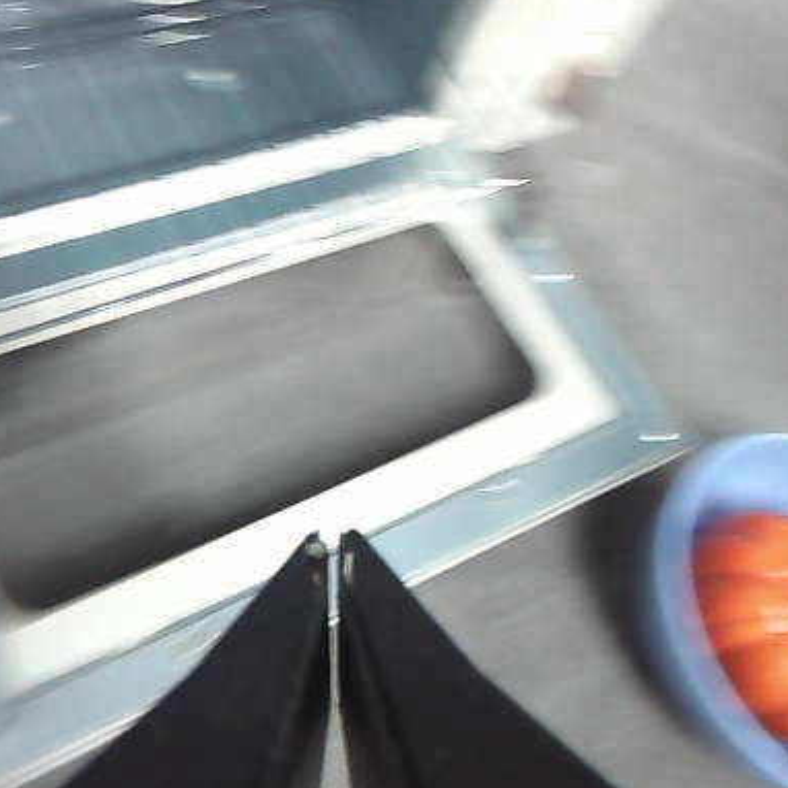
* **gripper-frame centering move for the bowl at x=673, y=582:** Right 0.119 m and down 0.128 m
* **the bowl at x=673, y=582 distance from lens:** 0.334 m
